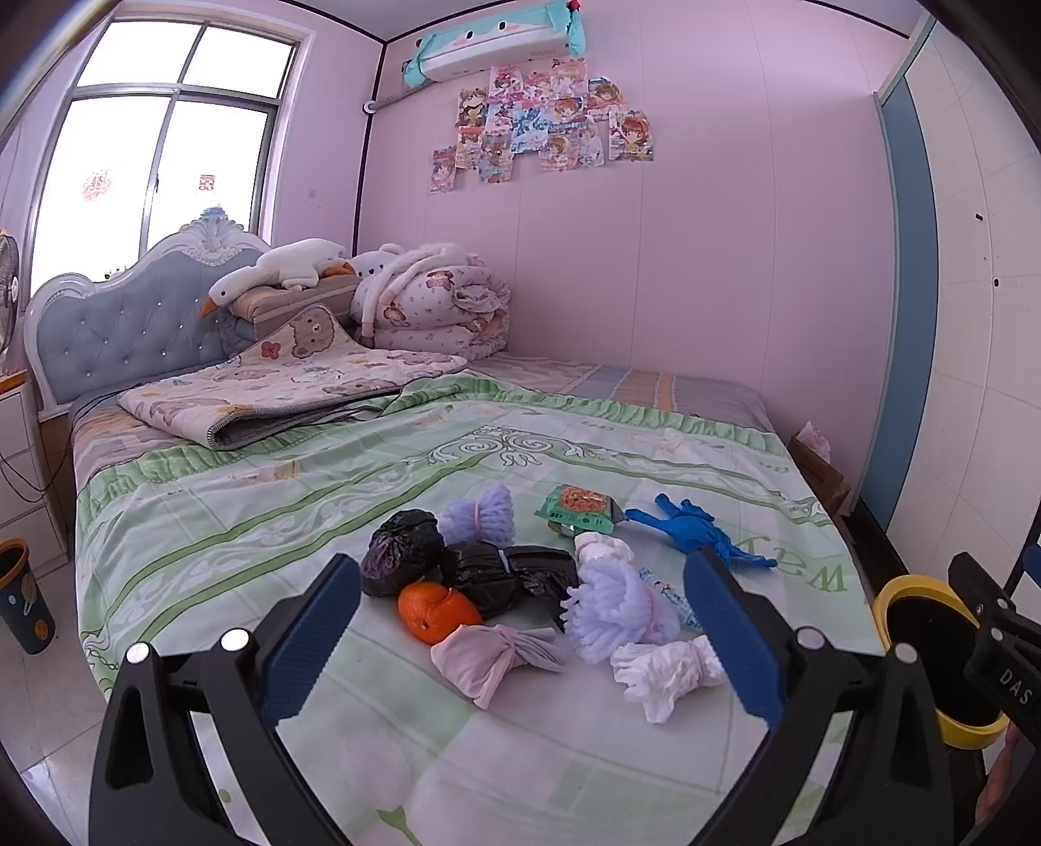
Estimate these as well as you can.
As far as I can tell, the blue glove at pixel (691, 527) is 14.3 inches from the camera.
The estimate for the length of the green snack packet at pixel (572, 509) is 3.0 inches.
Comparing how far the goose plush at pixel (294, 265) and the green snack packet at pixel (572, 509) are from the camera, the nearer is the green snack packet.
The estimated distance from the green snack packet at pixel (572, 509) to the blue glove at pixel (691, 527) is 4.8 inches.
